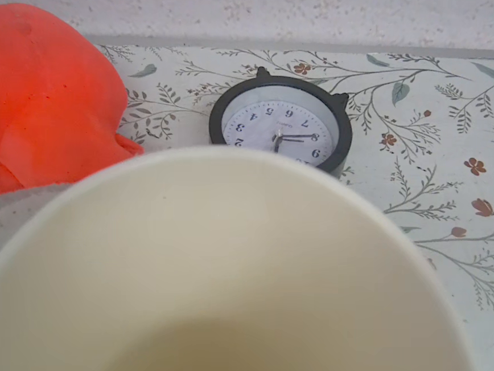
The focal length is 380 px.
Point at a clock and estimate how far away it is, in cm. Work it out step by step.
Pixel: (278, 115)
Edge pixels: (218, 100), (352, 135)
Apparent span = sqrt((352 - 218)**2 + (135 - 100)**2) = 138 px
Real span ~ 9.9 cm
Depth = focal length * real span / apparent span = 380 * 9.9 / 138 = 27.3 cm
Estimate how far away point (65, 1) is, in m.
0.396
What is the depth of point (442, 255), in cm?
25.9
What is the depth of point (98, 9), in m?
0.400
